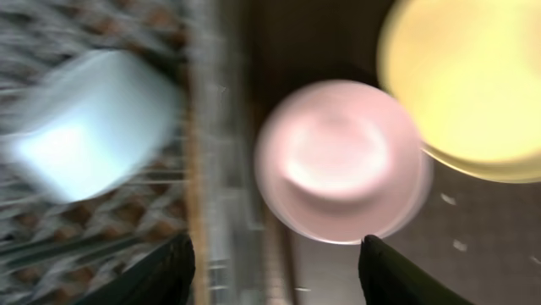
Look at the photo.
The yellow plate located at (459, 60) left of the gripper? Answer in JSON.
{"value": false}

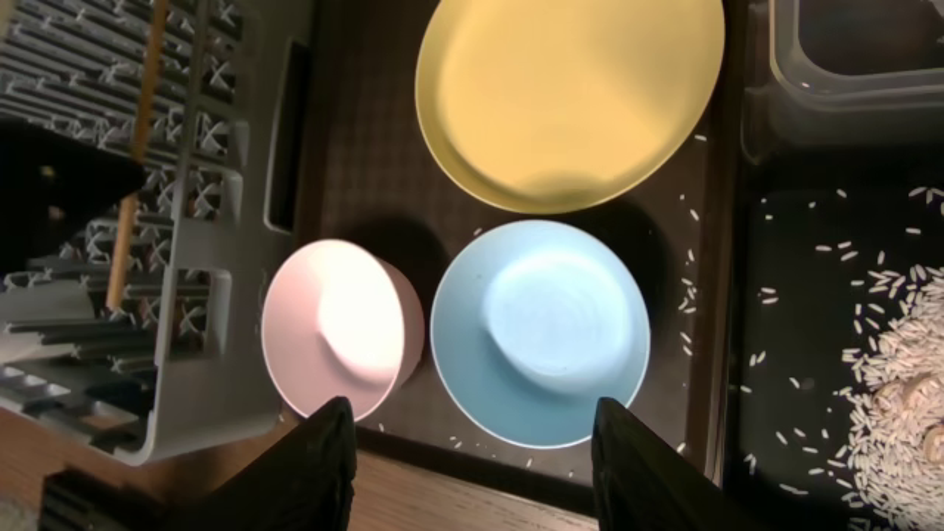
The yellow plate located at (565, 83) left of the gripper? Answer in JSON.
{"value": false}

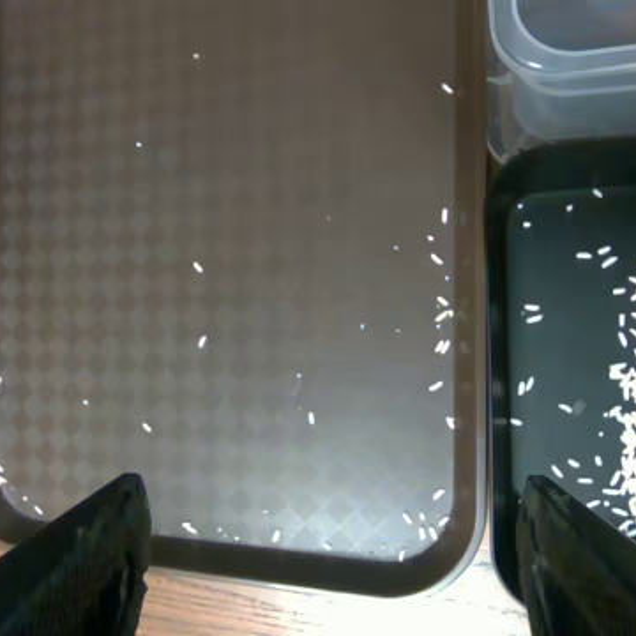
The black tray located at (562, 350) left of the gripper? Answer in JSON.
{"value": false}

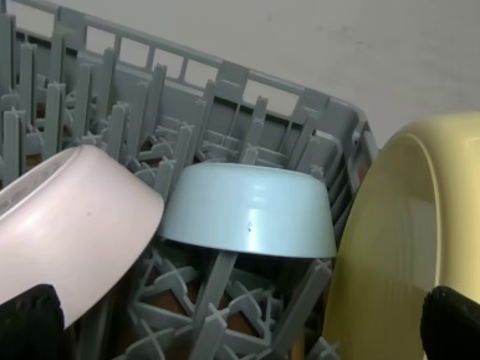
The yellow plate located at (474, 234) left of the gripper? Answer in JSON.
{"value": false}

